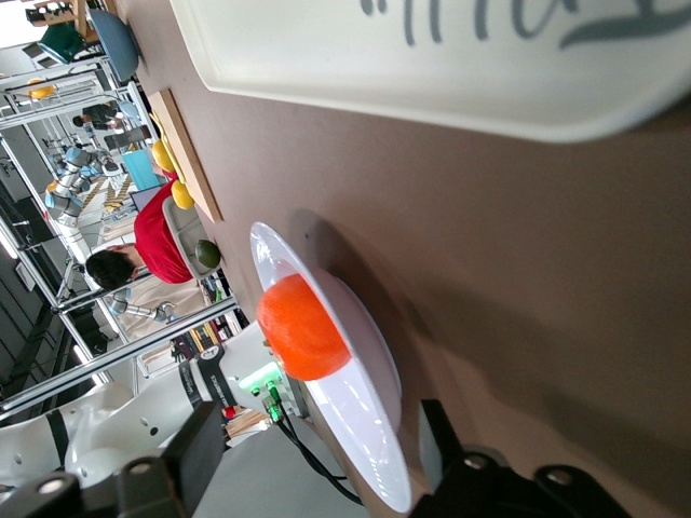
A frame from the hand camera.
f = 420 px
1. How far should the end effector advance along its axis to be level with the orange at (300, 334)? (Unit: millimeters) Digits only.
90
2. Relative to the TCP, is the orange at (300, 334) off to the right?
no
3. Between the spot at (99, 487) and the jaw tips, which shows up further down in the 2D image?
the spot at (99, 487)
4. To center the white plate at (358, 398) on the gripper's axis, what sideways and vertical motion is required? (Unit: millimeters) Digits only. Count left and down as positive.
(-21, 70)
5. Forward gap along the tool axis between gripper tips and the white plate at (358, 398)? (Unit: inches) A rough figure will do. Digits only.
6
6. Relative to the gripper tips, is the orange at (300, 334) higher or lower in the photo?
higher
